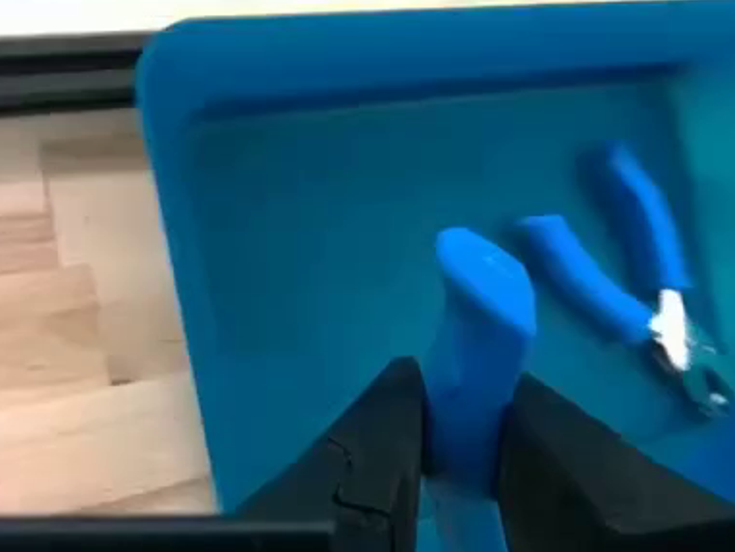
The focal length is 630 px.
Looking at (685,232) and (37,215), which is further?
(685,232)

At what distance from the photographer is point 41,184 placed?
0.216 meters

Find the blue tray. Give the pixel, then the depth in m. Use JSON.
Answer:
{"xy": [350, 213], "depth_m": 0.244}

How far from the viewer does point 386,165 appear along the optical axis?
25.0 centimetres

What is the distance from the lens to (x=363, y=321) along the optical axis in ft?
0.795

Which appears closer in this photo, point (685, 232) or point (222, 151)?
point (222, 151)

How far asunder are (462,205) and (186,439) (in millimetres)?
139

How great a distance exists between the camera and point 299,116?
24.1 centimetres

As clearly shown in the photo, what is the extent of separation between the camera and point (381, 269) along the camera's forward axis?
0.246 metres

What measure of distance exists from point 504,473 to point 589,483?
0.086 feet

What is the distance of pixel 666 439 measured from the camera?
0.279 m

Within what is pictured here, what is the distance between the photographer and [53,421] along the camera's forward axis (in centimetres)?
21.2

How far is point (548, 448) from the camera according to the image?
0.235 feet

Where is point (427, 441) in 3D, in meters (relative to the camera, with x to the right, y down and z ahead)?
(0.009, 0.024, 0.092)

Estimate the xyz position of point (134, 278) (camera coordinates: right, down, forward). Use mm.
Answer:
(-82, 1, 222)

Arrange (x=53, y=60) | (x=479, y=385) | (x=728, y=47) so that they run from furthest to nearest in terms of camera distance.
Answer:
(x=728, y=47) > (x=53, y=60) > (x=479, y=385)

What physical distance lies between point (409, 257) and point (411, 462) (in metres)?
0.181

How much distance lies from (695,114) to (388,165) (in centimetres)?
15.5
